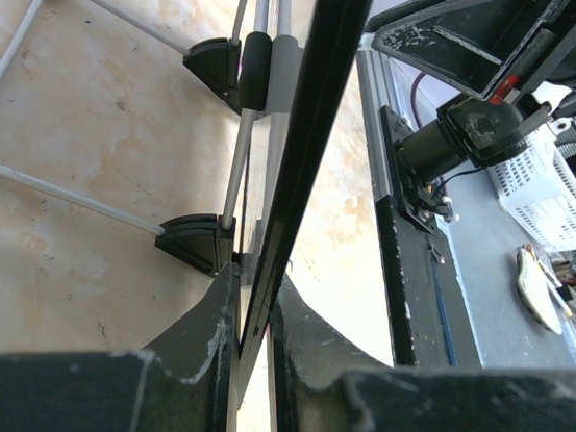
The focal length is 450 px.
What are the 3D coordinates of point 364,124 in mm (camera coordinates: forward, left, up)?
(565, -93, 113)

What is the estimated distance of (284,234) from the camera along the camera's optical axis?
84 millimetres

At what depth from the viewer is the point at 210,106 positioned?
0.330 metres

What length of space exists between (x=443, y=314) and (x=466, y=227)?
0.792 ft

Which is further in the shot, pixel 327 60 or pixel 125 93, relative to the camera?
pixel 125 93

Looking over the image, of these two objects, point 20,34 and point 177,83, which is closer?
point 20,34

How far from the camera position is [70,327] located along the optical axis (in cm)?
18.0

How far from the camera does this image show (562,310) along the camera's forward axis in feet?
2.599

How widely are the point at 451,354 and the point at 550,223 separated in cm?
60.6

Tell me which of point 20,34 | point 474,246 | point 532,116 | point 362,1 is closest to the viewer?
point 362,1

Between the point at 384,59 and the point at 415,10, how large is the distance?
0.516 m

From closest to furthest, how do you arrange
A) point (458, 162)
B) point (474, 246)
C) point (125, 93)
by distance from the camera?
point (125, 93), point (458, 162), point (474, 246)

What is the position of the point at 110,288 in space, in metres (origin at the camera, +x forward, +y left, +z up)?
(0.202, 0.082, -0.034)

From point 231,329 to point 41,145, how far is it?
16.3cm

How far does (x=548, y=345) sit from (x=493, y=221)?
212 millimetres

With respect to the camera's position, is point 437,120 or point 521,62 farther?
point 437,120

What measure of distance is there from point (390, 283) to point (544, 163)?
0.560 m

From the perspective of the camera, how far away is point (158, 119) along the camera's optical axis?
281 millimetres

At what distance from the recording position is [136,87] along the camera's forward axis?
0.912 feet

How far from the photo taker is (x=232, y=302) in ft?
0.369

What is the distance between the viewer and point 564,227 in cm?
90.7

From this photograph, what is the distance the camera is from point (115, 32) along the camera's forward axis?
0.288 metres

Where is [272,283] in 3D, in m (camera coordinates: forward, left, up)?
(0.093, 0.003, -0.014)
